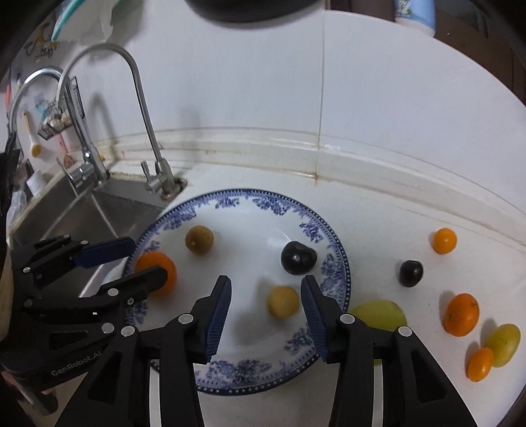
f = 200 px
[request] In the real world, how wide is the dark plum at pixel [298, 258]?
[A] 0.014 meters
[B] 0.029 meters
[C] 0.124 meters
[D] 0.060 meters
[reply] B
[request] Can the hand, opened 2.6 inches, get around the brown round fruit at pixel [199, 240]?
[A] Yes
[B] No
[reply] A
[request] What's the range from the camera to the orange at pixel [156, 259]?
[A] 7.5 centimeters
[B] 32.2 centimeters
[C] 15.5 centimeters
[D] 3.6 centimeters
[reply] C
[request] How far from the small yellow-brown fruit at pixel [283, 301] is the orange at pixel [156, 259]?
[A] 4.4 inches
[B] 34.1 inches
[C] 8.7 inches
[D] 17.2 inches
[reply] A
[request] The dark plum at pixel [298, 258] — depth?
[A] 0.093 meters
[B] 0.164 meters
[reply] B
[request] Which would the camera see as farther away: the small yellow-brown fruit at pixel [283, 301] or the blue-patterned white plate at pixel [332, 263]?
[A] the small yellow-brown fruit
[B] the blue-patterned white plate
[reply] B
